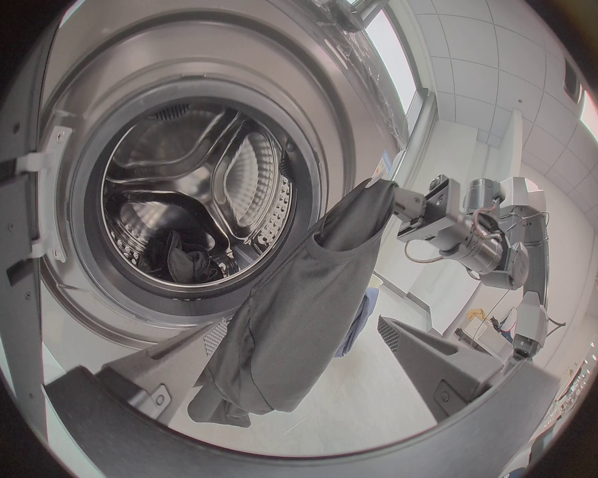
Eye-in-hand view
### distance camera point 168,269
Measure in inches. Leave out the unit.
10.4

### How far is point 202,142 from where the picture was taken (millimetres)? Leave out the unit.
320

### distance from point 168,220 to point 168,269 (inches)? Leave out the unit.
6.9

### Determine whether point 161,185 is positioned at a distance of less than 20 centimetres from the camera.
no

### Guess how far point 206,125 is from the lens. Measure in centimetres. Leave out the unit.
31.3

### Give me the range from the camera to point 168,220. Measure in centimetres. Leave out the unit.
36.3

